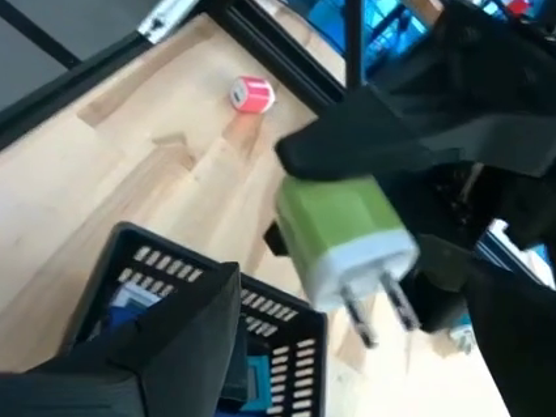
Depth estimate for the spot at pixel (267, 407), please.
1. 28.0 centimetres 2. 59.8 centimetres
1
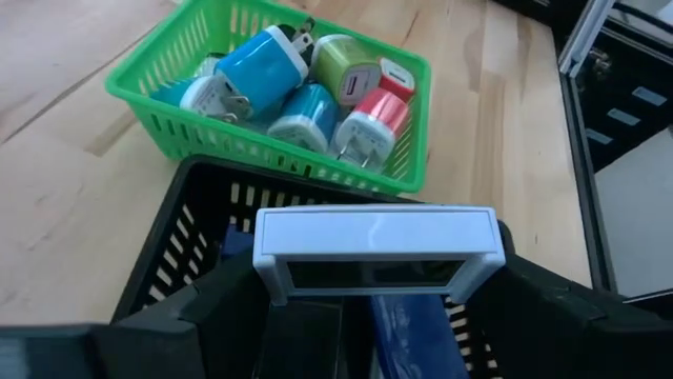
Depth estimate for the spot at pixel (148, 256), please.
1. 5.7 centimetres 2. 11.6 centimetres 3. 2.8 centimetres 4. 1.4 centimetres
2
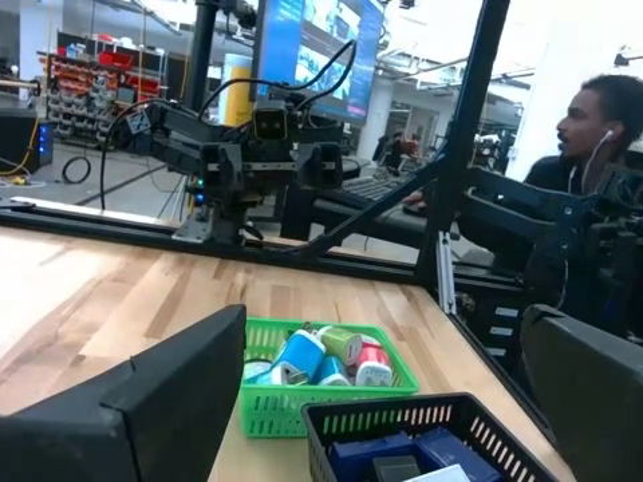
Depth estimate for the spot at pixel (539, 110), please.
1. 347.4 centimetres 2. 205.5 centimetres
1
